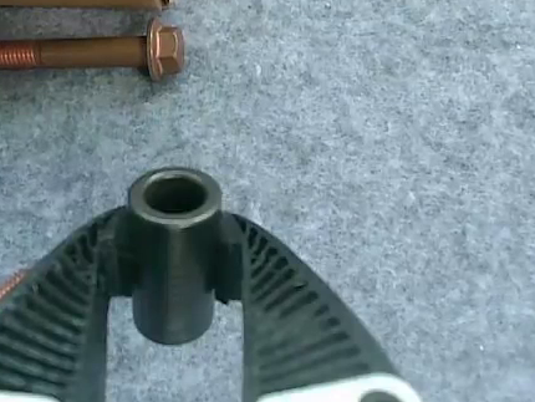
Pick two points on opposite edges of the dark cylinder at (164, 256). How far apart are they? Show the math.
Physical size ≈ 1.6 cm
Edge pixels: (136, 256), (215, 256)
Size in pixels = 215 − 136 = 79 px
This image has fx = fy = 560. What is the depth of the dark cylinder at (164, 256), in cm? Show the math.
Distance from the camera = focal length × physical size ÷ size in pixels = 560 × 1.6 ÷ 79 = 11.3 cm
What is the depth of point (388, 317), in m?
0.165
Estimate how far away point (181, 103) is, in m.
0.188
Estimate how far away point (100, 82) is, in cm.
19.3
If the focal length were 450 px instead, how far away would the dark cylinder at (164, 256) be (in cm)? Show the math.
Distance from the camera = focal length × physical size ÷ size in pixels = 450 × 1.6 ÷ 79 = 9.1 cm
